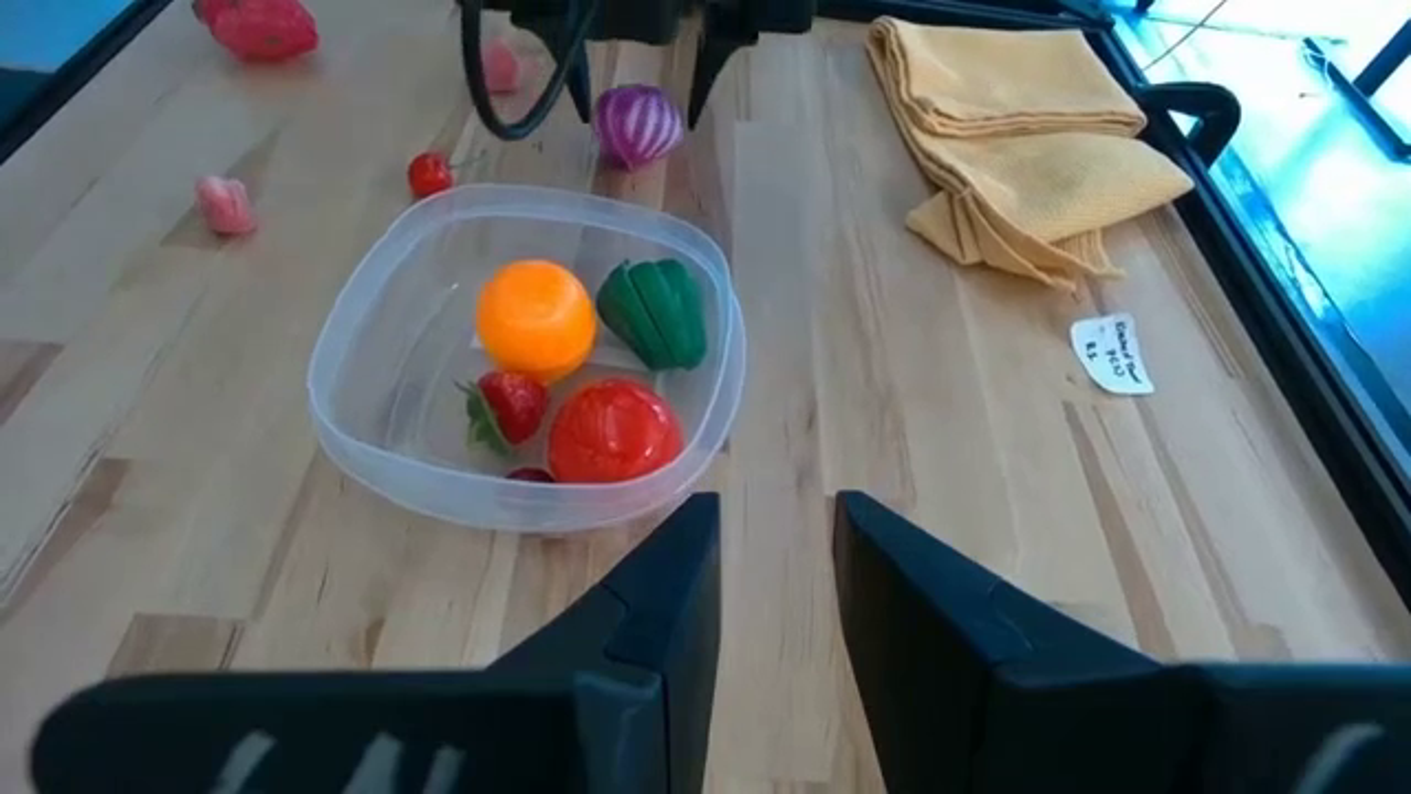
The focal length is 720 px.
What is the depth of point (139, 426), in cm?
30.1
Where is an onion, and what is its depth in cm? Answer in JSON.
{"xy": [638, 122], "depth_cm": 42.6}
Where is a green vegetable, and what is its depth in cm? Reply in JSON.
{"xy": [658, 309], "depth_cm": 32.9}
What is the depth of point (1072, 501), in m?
0.34
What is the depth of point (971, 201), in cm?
43.4
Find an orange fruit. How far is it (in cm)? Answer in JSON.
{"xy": [536, 314], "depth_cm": 30.5}
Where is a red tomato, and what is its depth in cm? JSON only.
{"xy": [611, 431], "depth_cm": 28.4}
